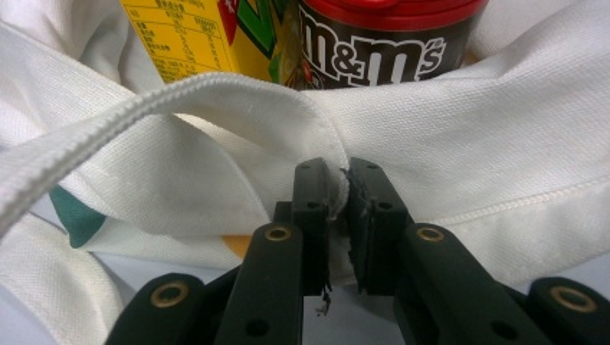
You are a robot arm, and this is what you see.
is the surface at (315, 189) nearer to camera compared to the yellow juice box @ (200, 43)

yes

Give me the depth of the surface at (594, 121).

90 mm

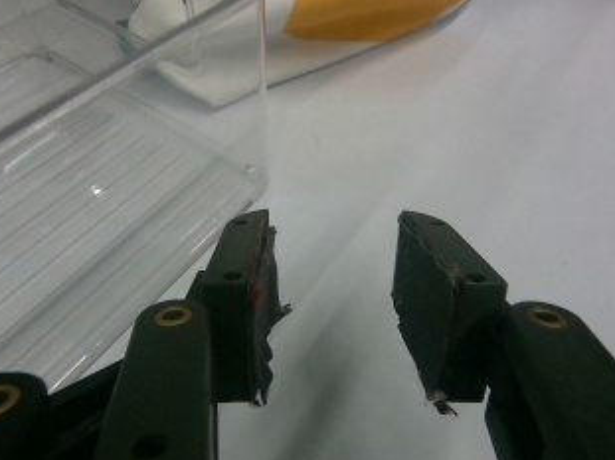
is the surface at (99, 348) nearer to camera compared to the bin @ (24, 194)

yes

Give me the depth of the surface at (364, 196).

168 mm

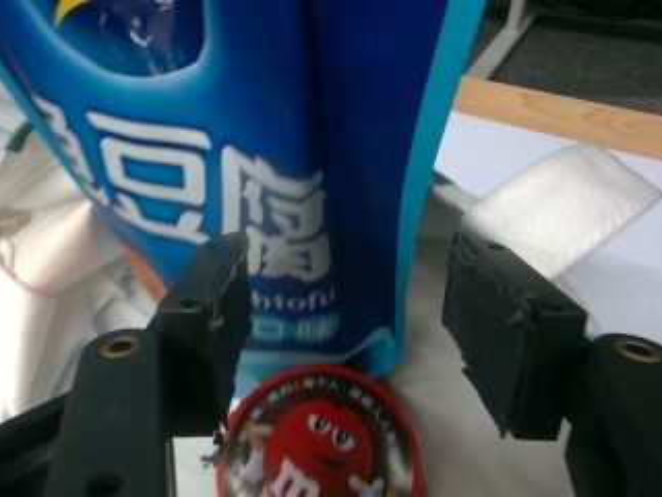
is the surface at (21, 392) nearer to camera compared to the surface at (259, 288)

no

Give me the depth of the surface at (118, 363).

63 mm

